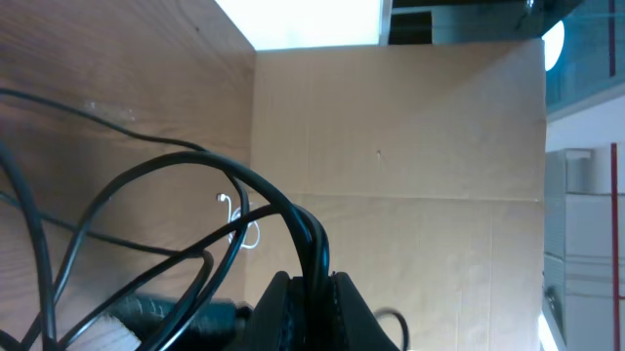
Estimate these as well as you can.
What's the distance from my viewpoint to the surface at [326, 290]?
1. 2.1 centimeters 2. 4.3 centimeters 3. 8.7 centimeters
3. 8.7 centimeters

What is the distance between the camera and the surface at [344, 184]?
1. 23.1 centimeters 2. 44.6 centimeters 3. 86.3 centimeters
3. 86.3 centimeters

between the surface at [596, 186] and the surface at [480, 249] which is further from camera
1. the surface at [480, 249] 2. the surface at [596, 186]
2. the surface at [596, 186]

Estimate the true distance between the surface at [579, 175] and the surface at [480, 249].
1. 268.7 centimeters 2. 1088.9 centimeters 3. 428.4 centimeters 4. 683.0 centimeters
1. 268.7 centimeters

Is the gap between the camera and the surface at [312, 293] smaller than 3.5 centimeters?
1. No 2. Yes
1. No

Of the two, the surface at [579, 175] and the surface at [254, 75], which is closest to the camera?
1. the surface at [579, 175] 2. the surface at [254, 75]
2. the surface at [254, 75]

